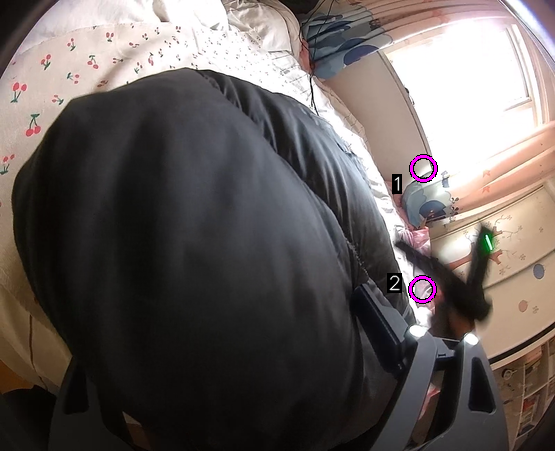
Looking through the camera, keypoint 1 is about 117.8 cm away.
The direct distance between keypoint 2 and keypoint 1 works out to 82.2 cm.
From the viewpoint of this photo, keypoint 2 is 91.2 cm away.
